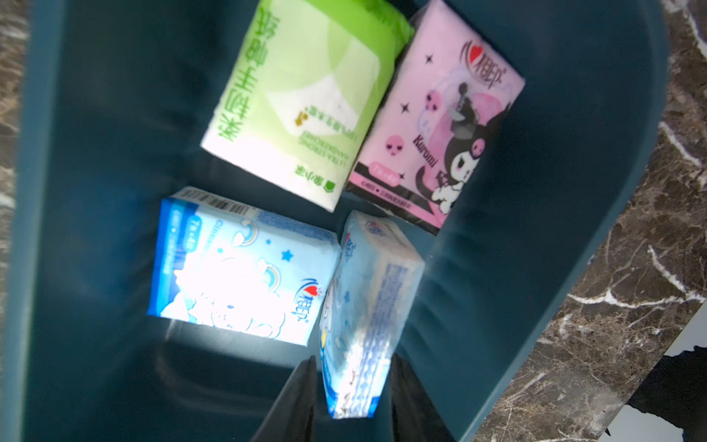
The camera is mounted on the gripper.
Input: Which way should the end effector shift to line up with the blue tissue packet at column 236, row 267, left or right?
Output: Left!
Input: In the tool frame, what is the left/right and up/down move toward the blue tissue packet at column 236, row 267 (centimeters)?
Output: Move the gripper 4.9 centimeters to the left and 2.6 centimeters up.
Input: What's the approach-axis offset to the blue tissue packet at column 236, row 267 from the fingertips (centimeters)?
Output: It's 2.3 centimeters.
